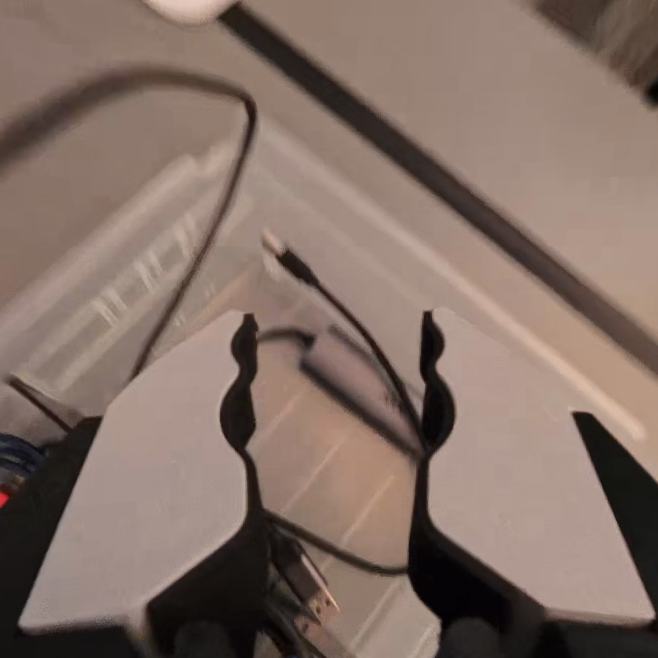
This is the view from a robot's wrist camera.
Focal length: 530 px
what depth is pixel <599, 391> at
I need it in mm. 319 mm.
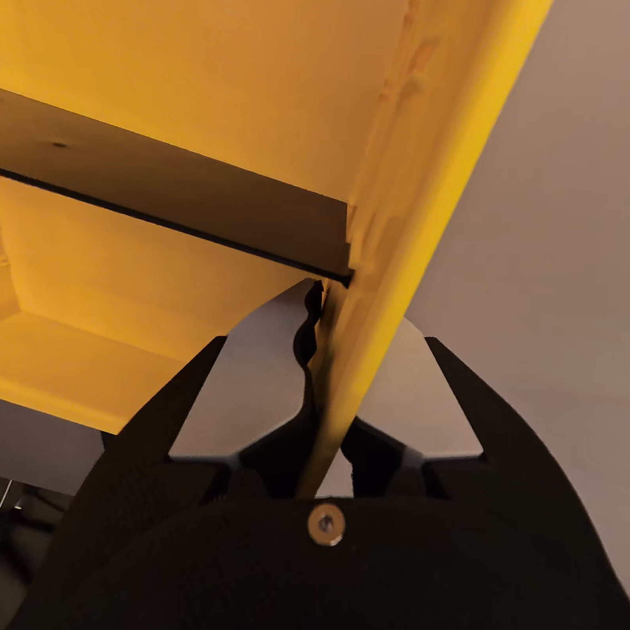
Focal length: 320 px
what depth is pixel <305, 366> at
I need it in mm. 89 mm.
